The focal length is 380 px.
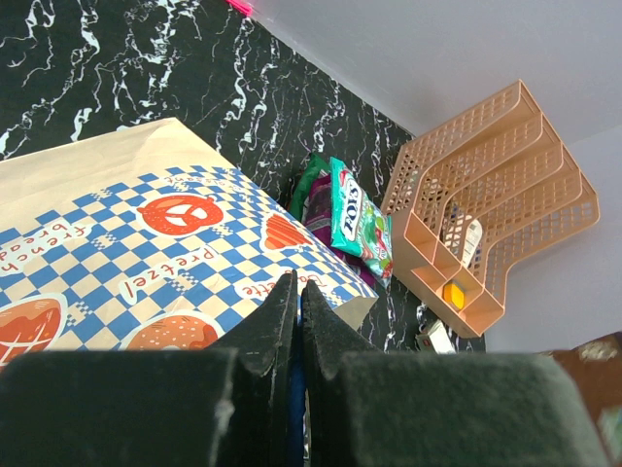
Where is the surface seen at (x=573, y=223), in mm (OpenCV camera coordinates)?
(564, -27, 785)

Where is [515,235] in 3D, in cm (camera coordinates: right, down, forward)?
(48.2, -0.1, 86.0)

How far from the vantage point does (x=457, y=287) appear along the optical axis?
778 millimetres

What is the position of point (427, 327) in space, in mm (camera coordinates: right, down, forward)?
(240, 177, 739)

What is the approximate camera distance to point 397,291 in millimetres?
734

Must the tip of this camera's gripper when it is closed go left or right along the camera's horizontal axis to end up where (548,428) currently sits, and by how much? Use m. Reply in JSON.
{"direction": "right", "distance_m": 0.021}

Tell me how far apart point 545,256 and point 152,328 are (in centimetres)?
94.6

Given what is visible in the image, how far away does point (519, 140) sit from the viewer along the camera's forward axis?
0.72 m

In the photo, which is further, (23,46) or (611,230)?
(611,230)

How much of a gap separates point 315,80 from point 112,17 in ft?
1.24

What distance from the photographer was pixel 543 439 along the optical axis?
2.9cm

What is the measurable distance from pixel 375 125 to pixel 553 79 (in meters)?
0.38

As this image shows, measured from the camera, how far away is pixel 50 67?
0.45 m

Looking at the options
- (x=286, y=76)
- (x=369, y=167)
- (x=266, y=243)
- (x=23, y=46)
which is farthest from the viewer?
(x=369, y=167)

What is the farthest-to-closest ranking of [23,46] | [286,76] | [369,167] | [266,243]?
[369,167] > [286,76] > [23,46] > [266,243]

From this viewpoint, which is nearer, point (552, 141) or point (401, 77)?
point (552, 141)

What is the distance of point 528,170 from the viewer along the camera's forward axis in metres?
0.77

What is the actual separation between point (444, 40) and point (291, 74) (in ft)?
1.01

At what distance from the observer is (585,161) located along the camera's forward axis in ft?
2.94

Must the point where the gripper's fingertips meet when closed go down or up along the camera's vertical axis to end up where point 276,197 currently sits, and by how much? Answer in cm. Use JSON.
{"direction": "up", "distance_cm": 8.2}

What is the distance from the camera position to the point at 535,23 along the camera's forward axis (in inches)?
27.31

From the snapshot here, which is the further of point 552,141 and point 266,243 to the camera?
point 552,141

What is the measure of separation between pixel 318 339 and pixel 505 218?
0.88 m

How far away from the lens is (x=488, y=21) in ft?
2.29

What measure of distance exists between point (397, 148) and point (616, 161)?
19.07 inches

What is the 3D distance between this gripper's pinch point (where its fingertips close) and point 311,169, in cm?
47.9

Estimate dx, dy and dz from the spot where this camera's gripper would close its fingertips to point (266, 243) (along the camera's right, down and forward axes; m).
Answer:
(-0.023, -0.014, 0.101)
